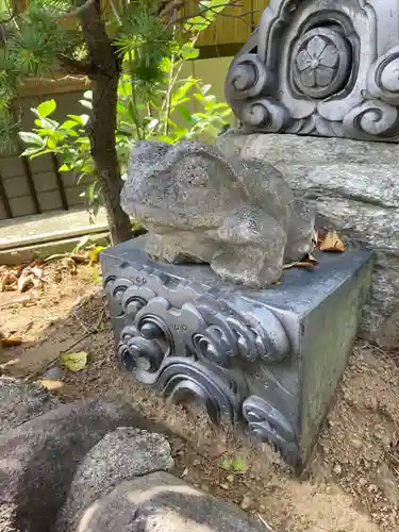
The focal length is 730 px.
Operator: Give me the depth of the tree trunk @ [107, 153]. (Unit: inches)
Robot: 62.1 inches
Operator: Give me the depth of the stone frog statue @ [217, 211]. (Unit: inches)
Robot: 45.2 inches
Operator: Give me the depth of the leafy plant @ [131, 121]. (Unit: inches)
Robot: 75.4 inches
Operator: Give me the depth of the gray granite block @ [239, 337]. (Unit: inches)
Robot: 45.7 inches
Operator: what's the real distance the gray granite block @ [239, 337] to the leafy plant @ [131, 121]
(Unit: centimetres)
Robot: 93.0 centimetres
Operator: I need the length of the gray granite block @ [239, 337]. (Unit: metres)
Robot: 0.398 metres
